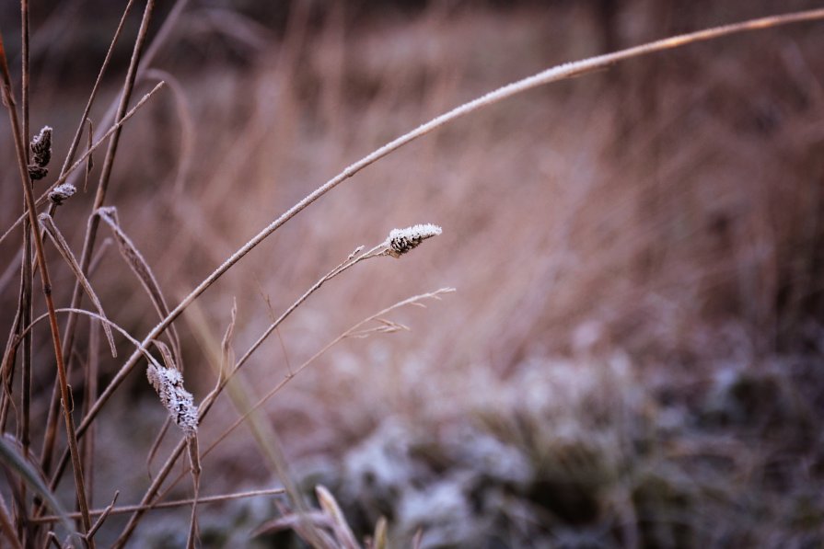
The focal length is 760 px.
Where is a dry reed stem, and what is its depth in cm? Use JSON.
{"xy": [28, 254], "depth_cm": 22.4}
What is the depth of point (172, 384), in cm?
19.7
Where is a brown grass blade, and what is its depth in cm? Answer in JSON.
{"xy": [141, 273], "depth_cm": 24.0}
